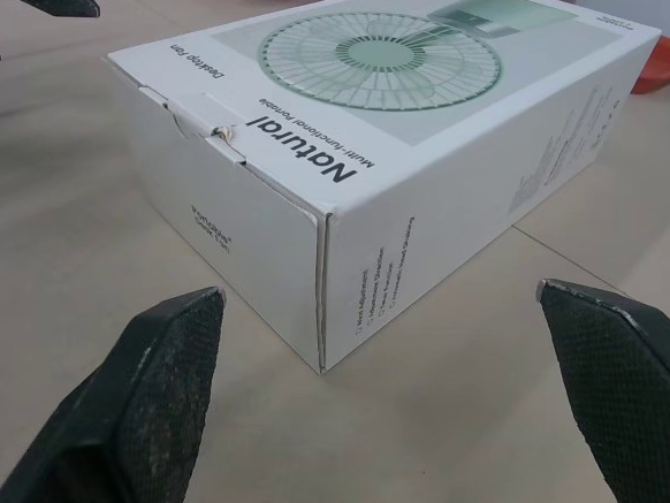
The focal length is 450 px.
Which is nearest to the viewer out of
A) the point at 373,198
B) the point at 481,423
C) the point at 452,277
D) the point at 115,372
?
the point at 115,372

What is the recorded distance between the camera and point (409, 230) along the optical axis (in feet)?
0.549

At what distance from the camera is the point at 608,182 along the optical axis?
30.1 centimetres

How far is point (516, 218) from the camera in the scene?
254 millimetres

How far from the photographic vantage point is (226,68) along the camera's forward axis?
0.652ft

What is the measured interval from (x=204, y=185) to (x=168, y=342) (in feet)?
0.403

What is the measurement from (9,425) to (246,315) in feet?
0.315

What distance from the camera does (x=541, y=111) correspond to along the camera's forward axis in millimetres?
194

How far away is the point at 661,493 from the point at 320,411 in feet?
0.424

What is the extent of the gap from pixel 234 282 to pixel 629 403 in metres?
0.172

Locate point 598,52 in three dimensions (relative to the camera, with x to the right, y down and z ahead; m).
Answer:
(0.133, -0.100, 0.226)

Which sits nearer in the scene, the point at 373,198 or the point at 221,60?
the point at 373,198

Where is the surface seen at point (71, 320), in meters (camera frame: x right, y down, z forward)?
(-0.117, 0.031, 0.205)

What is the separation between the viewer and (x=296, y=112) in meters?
0.172

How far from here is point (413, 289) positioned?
20.2 centimetres

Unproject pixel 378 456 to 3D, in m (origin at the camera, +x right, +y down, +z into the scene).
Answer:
(0.016, 0.075, 0.165)

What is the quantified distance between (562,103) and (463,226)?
0.074 m

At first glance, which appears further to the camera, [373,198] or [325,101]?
[325,101]

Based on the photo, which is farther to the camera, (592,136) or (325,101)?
(592,136)

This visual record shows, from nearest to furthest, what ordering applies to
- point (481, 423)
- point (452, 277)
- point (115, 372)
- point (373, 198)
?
point (115, 372), point (373, 198), point (481, 423), point (452, 277)

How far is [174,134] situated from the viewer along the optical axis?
18.3 cm

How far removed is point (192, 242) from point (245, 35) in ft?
0.346

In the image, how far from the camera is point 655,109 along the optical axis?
0.378 meters
